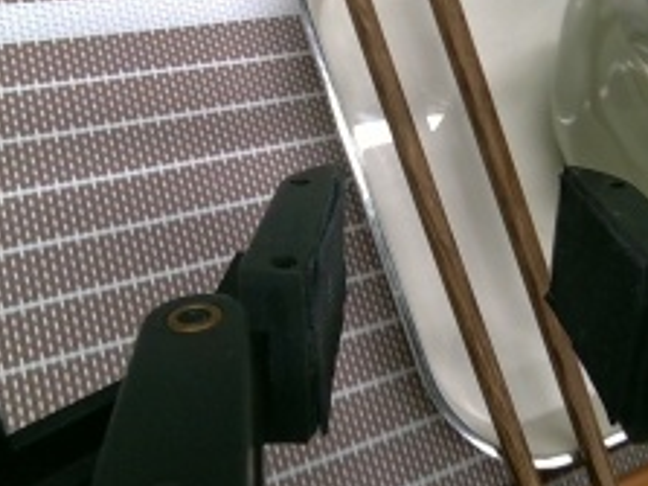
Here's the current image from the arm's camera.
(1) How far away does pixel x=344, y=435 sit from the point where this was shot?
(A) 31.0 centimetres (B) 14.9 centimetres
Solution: (B) 14.9 centimetres
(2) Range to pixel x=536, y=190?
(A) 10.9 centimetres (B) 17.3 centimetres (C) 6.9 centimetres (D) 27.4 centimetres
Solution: (B) 17.3 centimetres
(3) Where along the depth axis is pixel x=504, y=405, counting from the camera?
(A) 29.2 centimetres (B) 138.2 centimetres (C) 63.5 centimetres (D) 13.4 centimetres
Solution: (D) 13.4 centimetres
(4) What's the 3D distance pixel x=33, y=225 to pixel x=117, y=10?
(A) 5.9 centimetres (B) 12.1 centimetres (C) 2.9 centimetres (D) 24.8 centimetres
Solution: (A) 5.9 centimetres
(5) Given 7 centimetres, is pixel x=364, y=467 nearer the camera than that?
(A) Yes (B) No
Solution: (B) No
